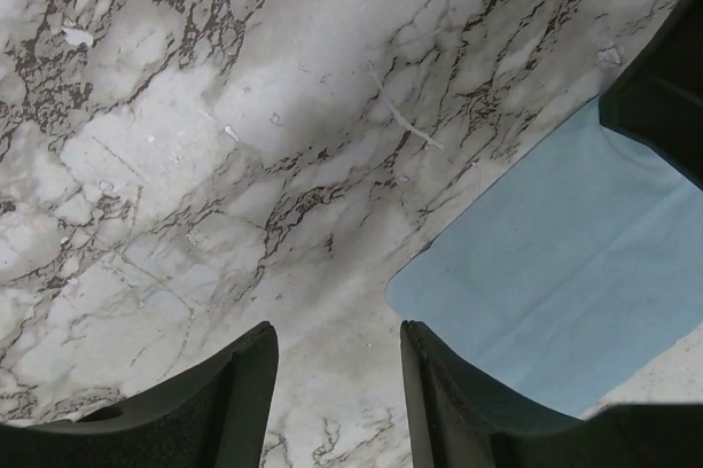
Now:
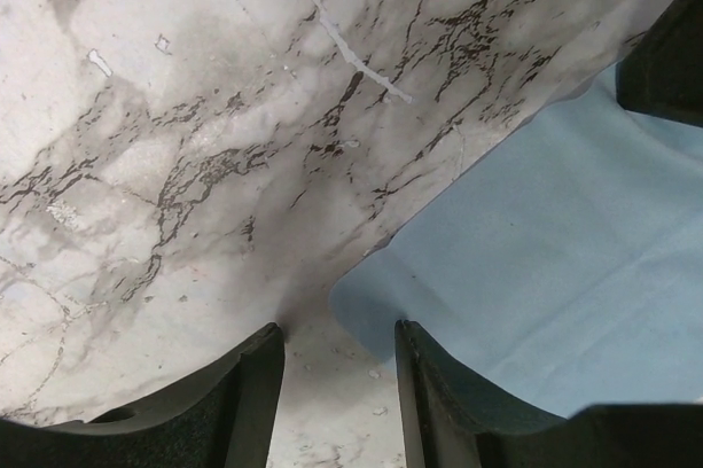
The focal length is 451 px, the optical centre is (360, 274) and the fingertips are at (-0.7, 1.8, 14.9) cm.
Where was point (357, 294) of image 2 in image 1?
[406, 287]
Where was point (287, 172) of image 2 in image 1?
[357, 201]
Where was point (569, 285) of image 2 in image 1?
[559, 270]
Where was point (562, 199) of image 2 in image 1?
[552, 207]
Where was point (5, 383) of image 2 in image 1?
[140, 371]
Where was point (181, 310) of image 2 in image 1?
[277, 306]
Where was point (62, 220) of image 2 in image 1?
[195, 243]
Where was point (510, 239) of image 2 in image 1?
[515, 239]
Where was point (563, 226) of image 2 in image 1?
[553, 227]
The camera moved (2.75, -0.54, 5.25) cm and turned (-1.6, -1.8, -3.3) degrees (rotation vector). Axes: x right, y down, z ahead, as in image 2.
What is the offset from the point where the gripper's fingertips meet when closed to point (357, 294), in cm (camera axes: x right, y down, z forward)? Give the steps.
Same point in image 1: (406, 287)
Lens distortion: small
Without the rotation = (406, 287) rotated by (1.6, 1.8, 3.3) degrees = (420, 277)
Parallax in x = 420 - 357 = 63 px
Pixels from centre = 420 - 360 = 60 px
Depth = (focal length * move right - pixels from centre * move ahead) / parallax = (451 * 2.75 - 60 * 5.25) / 63 = (1240.25 - 315) / 63 = 925.25 / 63 = 14.7 cm
Right of the camera = (x - centre x) * depth / focal length = (357 - 360) * 14.7 / 451 = -0.1 cm
Down from the camera = (y - centre y) * depth / focal length = (294 - 274) * 14.7 / 451 = 0.7 cm
From the fingertips = (right, down, depth) - fingertips = (-0.1, 0.7, 14.7) - (-0.7, 1.8, 14.9) = (0.6, -1.1, -0.2) cm
Is that point where the fingertips would close? maybe
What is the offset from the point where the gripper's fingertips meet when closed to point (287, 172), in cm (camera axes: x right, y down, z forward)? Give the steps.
Same point in image 1: (357, 201)
Lens distortion: small
Without the rotation = (357, 201) rotated by (1.6, 1.8, 3.3) degrees = (376, 188)
Parallax in x = 376 - 287 = 89 px
Pixels from centre = 376 - 360 = 16 px
Depth = (focal length * move right - pixels from centre * move ahead) / parallax = (451 * 2.75 - 16 * 5.25) / 89 = (1240.25 - 84) / 89 = 1156.25 / 89 = 13.0 cm
Right of the camera = (x - centre x) * depth / focal length = (287 - 360) * 13.0 / 451 = -2.1 cm
Down from the camera = (y - centre y) * depth / focal length = (172 - 274) * 13.0 / 451 = -2.9 cm
From the fingertips = (right, down, depth) - fingertips = (-2.1, -2.9, 13.0) - (-0.7, 1.8, 14.9) = (-1.4, -4.7, -1.9) cm
Is that point where the fingertips would close? no
